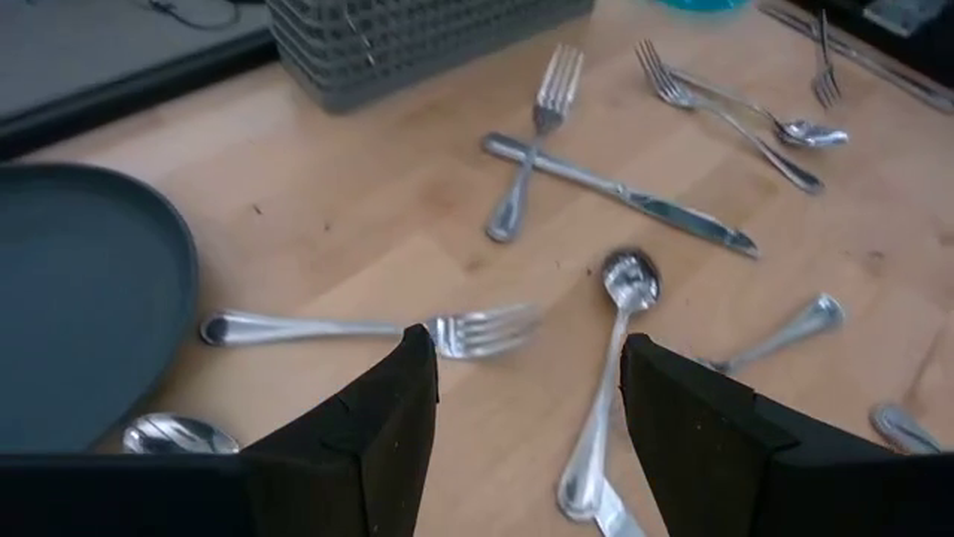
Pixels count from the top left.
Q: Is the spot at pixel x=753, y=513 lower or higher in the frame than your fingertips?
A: Lower
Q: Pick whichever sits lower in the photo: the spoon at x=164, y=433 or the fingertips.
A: The spoon at x=164, y=433
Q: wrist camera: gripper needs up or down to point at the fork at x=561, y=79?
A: Up
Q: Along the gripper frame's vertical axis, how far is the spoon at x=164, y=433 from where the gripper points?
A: Down by 3.5 inches
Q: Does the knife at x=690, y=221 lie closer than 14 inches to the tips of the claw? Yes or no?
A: Yes
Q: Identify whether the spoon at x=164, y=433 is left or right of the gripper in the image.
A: Left
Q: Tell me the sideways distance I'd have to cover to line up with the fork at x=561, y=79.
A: Right by 2.3 inches
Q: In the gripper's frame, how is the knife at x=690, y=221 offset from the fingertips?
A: Right by 5.5 inches, down by 1.1 inches, forward by 9.5 inches
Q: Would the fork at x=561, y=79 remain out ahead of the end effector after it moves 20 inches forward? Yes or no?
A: No
